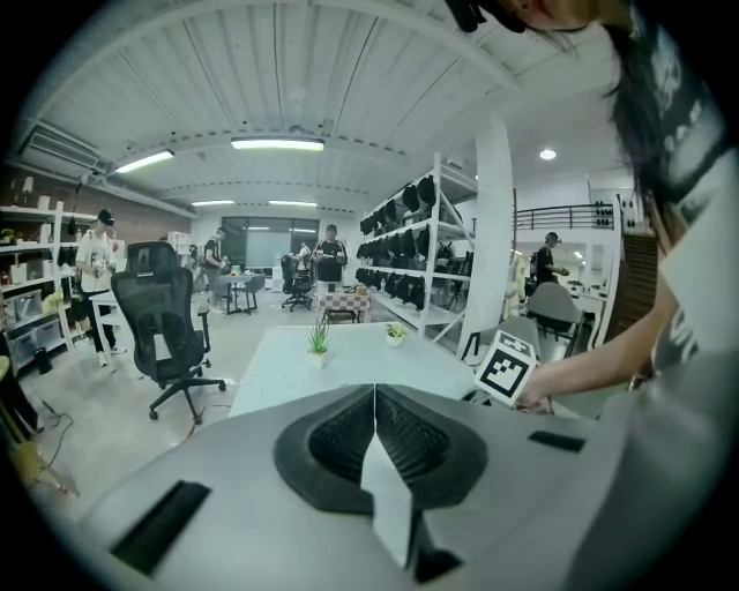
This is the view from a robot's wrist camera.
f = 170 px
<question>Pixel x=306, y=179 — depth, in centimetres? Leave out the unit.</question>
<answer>334</answer>
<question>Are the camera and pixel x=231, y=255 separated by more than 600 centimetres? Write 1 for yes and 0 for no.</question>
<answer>0</answer>
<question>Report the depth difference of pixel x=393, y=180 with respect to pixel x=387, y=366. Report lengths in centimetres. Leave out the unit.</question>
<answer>275</answer>
